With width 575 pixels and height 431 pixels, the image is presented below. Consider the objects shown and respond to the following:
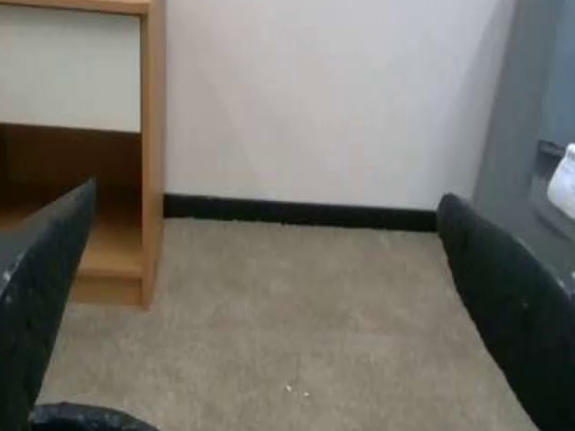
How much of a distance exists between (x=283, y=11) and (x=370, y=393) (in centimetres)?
65.5

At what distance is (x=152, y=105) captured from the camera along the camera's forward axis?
2.546 ft

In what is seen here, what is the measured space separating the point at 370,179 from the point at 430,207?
0.184 metres

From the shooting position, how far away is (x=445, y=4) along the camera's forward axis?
1093mm

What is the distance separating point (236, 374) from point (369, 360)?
0.822 feet

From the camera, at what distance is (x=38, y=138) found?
100.0 centimetres

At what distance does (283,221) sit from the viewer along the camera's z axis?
3.922 feet

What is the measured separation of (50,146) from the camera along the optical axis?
1.008 metres

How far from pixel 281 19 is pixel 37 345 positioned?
101.3cm

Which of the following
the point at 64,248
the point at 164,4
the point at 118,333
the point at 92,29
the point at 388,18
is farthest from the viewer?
the point at 388,18

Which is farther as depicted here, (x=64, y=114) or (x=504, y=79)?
(x=504, y=79)

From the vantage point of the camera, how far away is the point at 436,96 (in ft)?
3.809

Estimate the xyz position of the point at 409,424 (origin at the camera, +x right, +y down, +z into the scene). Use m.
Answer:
(0.194, 0.252, 0.752)

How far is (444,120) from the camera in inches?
46.65

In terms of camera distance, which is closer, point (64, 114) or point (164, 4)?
point (64, 114)

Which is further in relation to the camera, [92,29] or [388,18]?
[388,18]

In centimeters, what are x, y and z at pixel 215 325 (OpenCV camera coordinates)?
(-13.8, 15.8, 85.3)

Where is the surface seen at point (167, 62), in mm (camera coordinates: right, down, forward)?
(-285, -272, 1030)

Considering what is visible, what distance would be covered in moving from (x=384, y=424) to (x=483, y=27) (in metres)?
0.767

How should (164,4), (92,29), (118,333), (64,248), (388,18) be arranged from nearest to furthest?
(64,248), (92,29), (118,333), (164,4), (388,18)

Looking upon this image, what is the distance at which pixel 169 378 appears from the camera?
0.734m

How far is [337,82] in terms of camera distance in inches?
43.79

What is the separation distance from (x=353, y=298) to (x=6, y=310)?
930 mm
